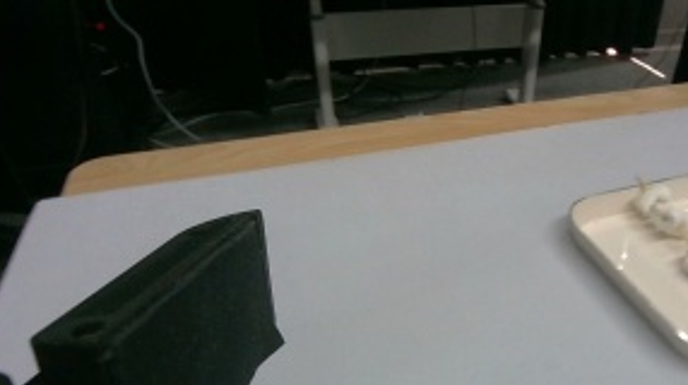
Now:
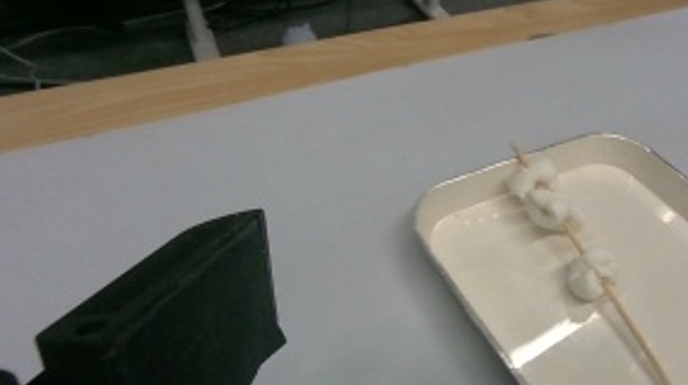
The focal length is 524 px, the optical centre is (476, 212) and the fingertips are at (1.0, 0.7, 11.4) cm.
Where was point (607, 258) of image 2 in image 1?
out of view
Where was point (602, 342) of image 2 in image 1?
out of view
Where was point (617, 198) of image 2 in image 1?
out of view
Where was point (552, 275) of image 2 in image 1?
[671, 263]
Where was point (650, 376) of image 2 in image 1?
out of view
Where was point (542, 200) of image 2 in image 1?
[663, 209]
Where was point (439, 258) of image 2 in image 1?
[594, 242]
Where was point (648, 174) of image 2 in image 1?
out of view
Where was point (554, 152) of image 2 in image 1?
[668, 184]
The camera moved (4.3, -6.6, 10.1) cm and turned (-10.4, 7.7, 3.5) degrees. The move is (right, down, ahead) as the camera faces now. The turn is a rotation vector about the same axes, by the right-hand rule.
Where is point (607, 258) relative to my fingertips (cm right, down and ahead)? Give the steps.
Match in image 1: out of view, so can't triangulate
Depth: about 24.9 cm
Right of the camera = (x - centre x) * depth / focal length = (607 - 476) * 24.9 / 524 = 6.2 cm
Down from the camera = (y - centre y) * depth / focal length = (258 - 212) * 24.9 / 524 = 2.2 cm
From the fingertips = (right, down, depth) - fingertips = (6.2, 2.2, 24.9) - (1.0, 0.7, 11.4) = (5.2, 1.5, 13.5) cm
If I closed now, would that point be between the fingertips? no
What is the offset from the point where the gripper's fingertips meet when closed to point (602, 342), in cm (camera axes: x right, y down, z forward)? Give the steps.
Match in image 1: out of view, so can't triangulate
Depth: about 22.7 cm
Right of the camera = (x - centre x) * depth / focal length = (602 - 476) * 22.7 / 524 = 5.5 cm
Down from the camera = (y - centre y) * depth / focal length = (342 - 212) * 22.7 / 524 = 5.6 cm
From the fingertips = (right, down, depth) - fingertips = (5.5, 5.6, 22.7) - (1.0, 0.7, 11.4) = (4.5, 4.9, 11.3) cm
If I closed now, would that point be between the fingertips? no
